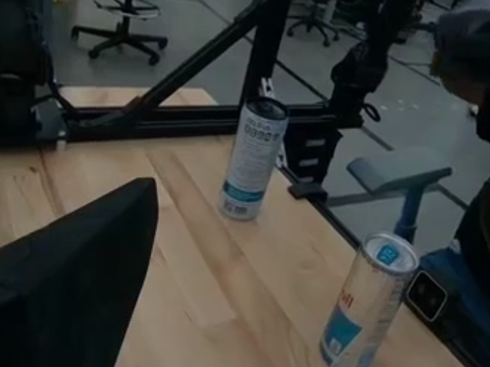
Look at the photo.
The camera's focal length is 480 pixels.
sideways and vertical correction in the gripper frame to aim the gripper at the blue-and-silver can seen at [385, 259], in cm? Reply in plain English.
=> To center the blue-and-silver can seen at [385, 259] on the tool axis, the gripper moves 7.2 centimetres right and 19.7 centimetres down.
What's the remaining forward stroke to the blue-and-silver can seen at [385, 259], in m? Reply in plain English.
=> Counting only the direction the gripper points, the blue-and-silver can seen at [385, 259] is ahead of the jaw tips by 0.250 metres.
